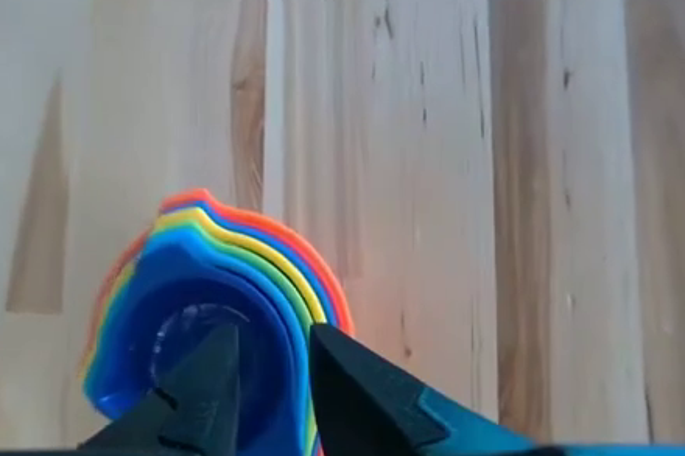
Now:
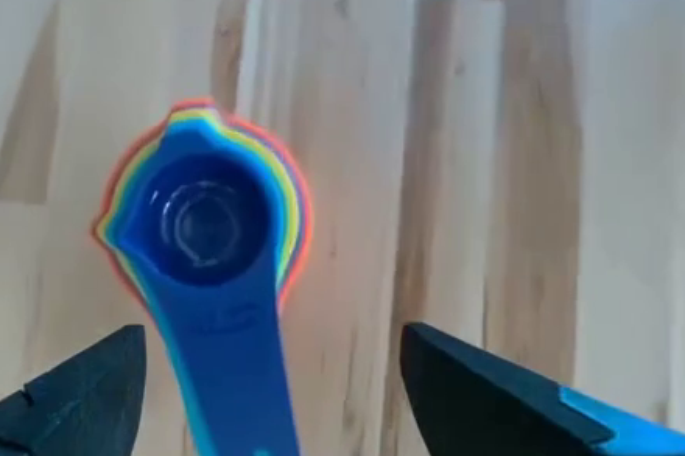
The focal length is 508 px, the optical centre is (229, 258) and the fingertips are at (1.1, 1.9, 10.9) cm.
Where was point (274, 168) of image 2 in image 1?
[285, 278]
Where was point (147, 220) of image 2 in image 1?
[130, 368]
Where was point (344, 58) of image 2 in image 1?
[395, 89]
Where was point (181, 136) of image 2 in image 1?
[160, 254]
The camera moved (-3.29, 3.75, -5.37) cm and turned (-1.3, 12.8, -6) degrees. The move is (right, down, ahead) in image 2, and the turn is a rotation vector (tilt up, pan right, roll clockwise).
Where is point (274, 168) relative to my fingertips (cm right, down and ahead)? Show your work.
Match in image 1: (285, 278)
Lens distortion: small
Corrected for the turn = (285, 278) rotated by (1.3, -12.8, 6) degrees = (169, 266)
Shift in x = 169 - 274 = -105 px
Pixels from centre = 169 - 229 = -60 px
Depth = (focal length * move right - pixels from centre * move ahead) / shift = (508 * (-3.29) - (-60) * (-5.37)) / (-105) = (-1671.32 - 322.2) / (-105) = -1993.52 / (-105) = 19.0 cm
Right of the camera = (x - centre x) * depth / focal length = (274 - 229) * 19.0 / 508 = 1.7 cm
Down from the camera = (y - centre y) * depth / focal length = (168 - 258) * 19.0 / 508 = -3.4 cm
From the fingertips = (right, down, depth) - fingertips = (1.7, -3.4, 19.0) - (1.1, 1.9, 10.9) = (0.6, -5.3, 8.1) cm
If I closed now, would that point be between the fingertips? no
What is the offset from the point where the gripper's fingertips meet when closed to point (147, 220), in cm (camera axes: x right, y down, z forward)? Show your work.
Match in image 1: (130, 368)
Lens distortion: small
Corrected for the turn = (130, 368) rotated by (1.3, -12.8, 6) degrees = (-6, 346)
Shift in x = -6 - 147 = -153 px
Pixels from centre = -6 - 229 = -235 px
Depth = (focal length * move right - pixels from centre * move ahead) / shift = (508 * (-3.29) - (-235) * (-5.37)) / (-153) = (-1671.32 - 1261.95) / (-153) = -2933.27 / (-153) = 19.2 cm
Right of the camera = (x - centre x) * depth / focal length = (147 - 229) * 19.2 / 508 = -3.1 cm
Down from the camera = (y - centre y) * depth / focal length = (220 - 258) * 19.2 / 508 = -1.4 cm
From the fingertips = (right, down, depth) - fingertips = (-3.1, -1.4, 19.2) - (1.1, 1.9, 10.9) = (-4.2, -3.3, 8.3) cm
If I closed now, would that point be between the fingertips? no
